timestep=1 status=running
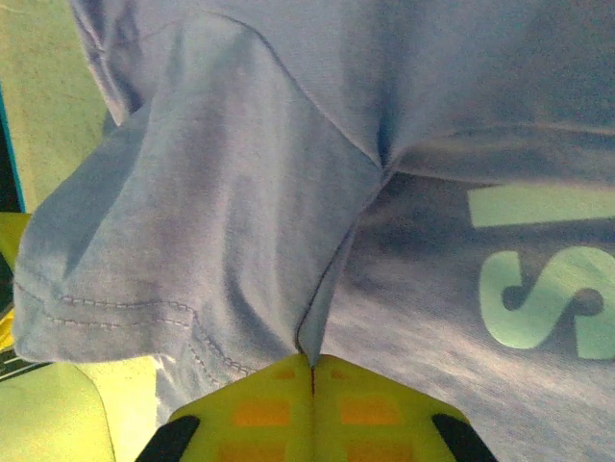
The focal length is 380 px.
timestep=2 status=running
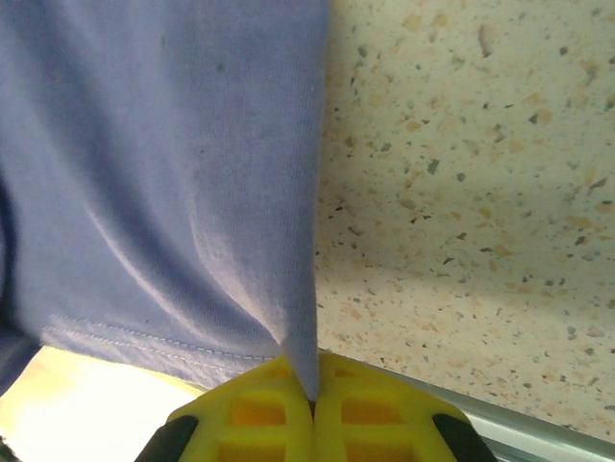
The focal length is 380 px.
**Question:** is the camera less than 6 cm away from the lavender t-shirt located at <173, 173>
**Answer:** Nope.

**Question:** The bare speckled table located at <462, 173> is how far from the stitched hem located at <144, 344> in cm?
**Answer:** 17.3 cm.

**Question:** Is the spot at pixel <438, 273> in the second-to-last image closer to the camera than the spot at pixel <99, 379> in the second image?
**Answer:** Yep.

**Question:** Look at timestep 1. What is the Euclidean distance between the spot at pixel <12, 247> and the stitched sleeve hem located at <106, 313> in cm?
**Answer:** 4.6 cm.

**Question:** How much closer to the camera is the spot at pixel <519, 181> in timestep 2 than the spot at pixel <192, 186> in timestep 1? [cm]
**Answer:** 5.4 cm.

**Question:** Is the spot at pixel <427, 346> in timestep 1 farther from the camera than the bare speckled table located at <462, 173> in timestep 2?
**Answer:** Yep.

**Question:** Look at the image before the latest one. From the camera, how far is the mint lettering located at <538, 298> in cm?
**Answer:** 9.5 cm.

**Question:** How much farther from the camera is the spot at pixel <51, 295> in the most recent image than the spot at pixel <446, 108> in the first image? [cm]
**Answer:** 12.6 cm.

